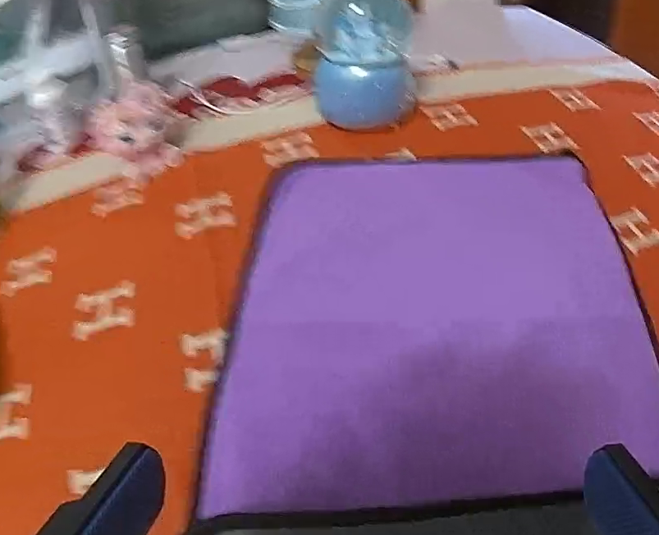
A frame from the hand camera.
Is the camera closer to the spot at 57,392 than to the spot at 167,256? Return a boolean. True
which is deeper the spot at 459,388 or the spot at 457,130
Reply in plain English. Measured from the camera, the farther of the spot at 459,388 and the spot at 457,130 is the spot at 457,130.
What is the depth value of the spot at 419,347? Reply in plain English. Looking through the camera, the spot at 419,347 is about 307 mm away.
